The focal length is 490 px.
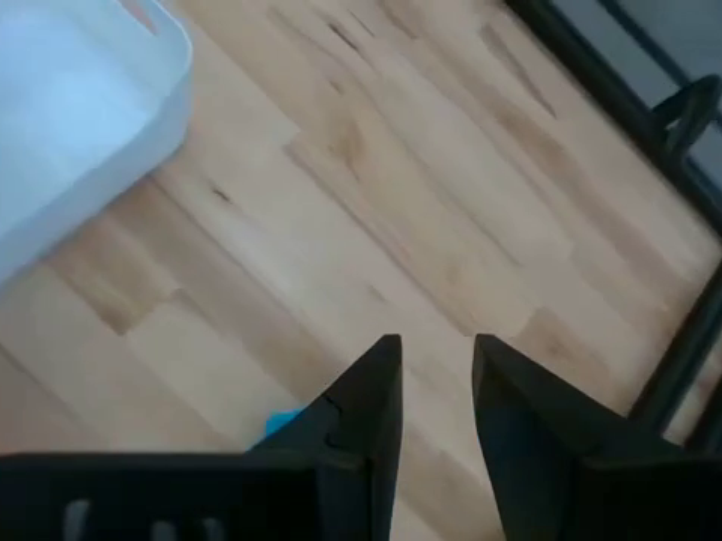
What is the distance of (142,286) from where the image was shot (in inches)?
11.98

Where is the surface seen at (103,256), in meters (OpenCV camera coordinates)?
(-0.155, -0.009, 0.303)

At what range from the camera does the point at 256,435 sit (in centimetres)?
29.9

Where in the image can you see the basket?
[27,136]

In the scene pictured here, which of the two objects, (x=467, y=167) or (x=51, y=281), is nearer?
(x=51, y=281)

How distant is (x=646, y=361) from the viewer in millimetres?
377

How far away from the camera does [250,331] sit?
31.3cm

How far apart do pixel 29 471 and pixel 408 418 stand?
305mm

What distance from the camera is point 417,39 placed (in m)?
0.396

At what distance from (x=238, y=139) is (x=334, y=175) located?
0.070 m

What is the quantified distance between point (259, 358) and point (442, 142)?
0.697ft

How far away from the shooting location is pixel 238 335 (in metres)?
0.310

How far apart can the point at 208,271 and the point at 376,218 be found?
119mm

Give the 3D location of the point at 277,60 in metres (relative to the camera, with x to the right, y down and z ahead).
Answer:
(-0.060, -0.153, 0.361)

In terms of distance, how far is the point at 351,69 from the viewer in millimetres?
374

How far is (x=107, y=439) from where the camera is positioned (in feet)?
0.922

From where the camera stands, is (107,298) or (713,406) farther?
(713,406)
